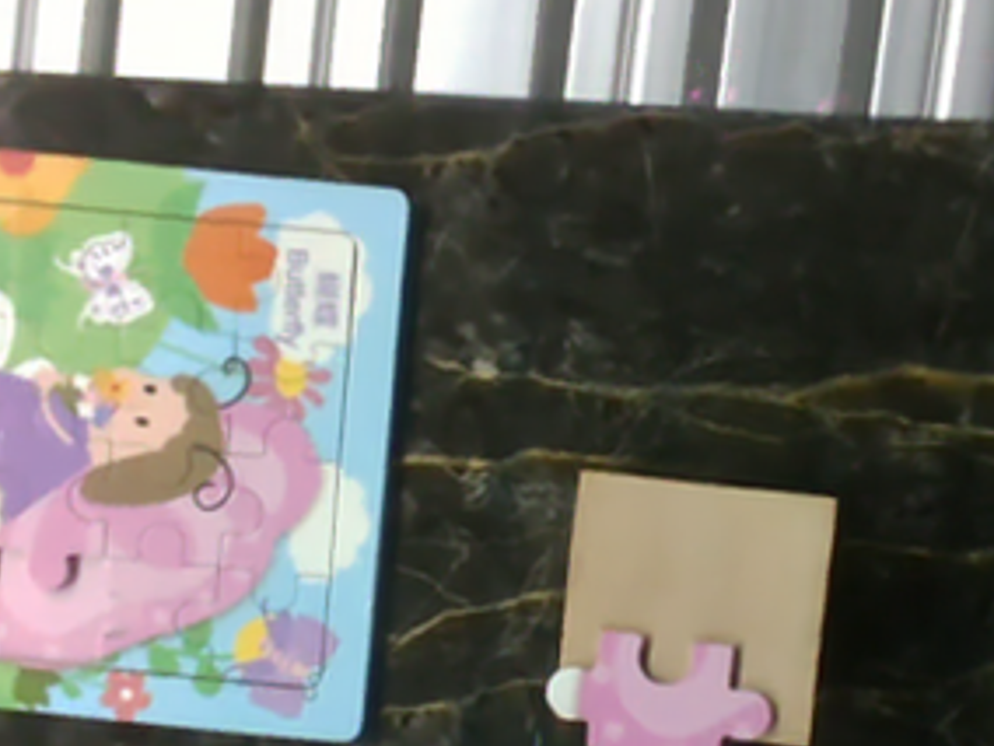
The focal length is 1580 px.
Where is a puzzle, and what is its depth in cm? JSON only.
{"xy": [127, 320], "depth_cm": 42.0}
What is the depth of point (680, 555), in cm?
36.1
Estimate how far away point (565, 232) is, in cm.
41.8
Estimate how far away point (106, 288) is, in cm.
42.0
